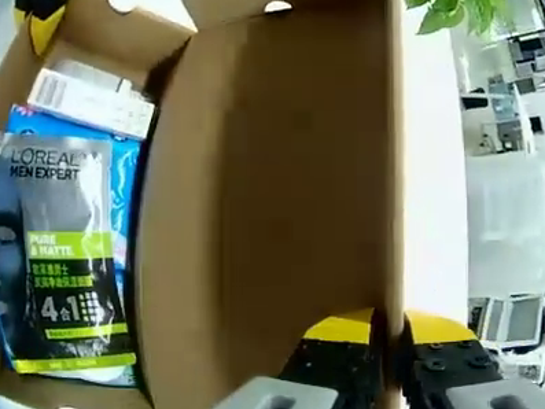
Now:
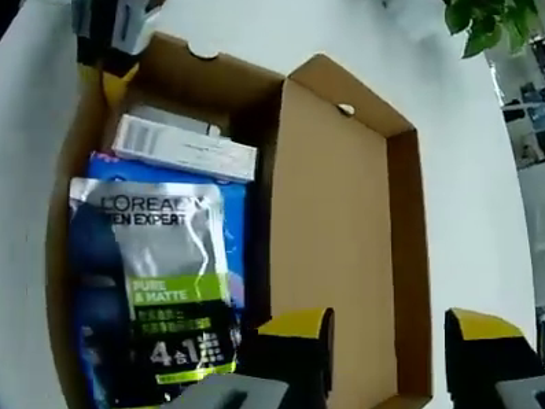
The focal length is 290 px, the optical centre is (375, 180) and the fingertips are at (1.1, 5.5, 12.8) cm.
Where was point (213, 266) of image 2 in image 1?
[98, 223]
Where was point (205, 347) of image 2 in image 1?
[85, 306]
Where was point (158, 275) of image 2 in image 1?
[50, 229]
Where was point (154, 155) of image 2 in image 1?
[59, 109]
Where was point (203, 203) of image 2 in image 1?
[96, 159]
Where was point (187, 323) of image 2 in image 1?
[71, 279]
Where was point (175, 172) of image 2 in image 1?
[77, 126]
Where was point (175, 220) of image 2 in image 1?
[68, 175]
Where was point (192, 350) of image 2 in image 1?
[75, 308]
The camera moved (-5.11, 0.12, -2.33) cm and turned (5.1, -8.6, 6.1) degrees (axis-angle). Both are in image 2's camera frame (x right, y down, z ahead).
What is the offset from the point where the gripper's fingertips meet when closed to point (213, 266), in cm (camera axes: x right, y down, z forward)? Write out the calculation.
Match in image 1: (98, 223)
Lens distortion: too large to triangulate
Depth ≈ 17.4 cm
Right of the camera ≈ -11.4 cm
Down from the camera ≈ 6.0 cm
Offset = (right, down, depth) - fingertips = (-11.4, 6.0, 17.4) - (1.1, 5.5, 12.8) = (-12.5, 0.5, 4.6) cm
Would the fingertips close on that exact spot? no
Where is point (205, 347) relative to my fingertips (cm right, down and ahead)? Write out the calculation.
Match in image 1: (85, 306)
Lens distortion: too large to triangulate
Depth ≈ 14.6 cm
Right of the camera ≈ -11.5 cm
Down from the camera ≈ 11.3 cm
Offset = (right, down, depth) - fingertips = (-11.5, 11.3, 14.6) - (1.1, 5.5, 12.8) = (-12.6, 5.8, 1.8) cm
Would the fingertips close on that exact spot? no
